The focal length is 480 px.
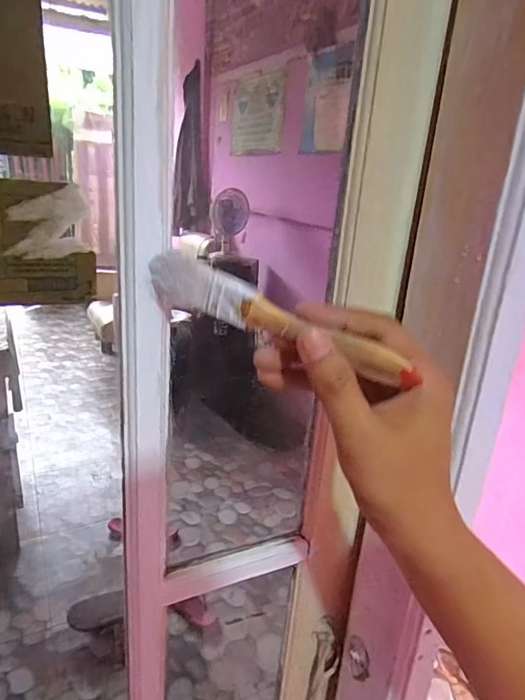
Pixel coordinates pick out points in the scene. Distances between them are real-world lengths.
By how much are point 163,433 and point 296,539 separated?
0.613ft

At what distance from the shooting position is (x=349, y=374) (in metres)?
0.25

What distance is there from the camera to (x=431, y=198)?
0.34 meters

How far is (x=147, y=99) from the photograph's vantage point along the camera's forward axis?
25.7 centimetres

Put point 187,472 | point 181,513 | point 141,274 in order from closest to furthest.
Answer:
point 141,274 → point 181,513 → point 187,472

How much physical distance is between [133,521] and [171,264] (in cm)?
19.5

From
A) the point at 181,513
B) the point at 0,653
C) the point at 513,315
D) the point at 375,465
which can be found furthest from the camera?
the point at 181,513

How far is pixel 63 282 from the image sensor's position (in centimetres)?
28.4

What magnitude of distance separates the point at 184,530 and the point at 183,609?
365 mm

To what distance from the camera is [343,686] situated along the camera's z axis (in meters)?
0.51

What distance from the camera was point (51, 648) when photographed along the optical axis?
4.374 ft

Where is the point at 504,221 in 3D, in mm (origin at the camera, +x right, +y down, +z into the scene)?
(151, -80, 298)

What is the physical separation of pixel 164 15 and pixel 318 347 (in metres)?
0.19

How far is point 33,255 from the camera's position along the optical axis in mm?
271

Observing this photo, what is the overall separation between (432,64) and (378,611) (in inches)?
17.57

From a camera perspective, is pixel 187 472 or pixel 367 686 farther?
pixel 187 472

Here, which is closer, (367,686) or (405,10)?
(405,10)

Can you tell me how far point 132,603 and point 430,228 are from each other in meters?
0.36

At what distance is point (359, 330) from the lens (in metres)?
0.26

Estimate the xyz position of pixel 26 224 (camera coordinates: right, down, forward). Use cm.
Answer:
(-13.0, -6.9, 26.4)

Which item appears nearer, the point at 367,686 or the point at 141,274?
the point at 141,274

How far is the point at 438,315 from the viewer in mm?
343

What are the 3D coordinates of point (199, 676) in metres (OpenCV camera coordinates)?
(-0.173, 0.893, 1.309)
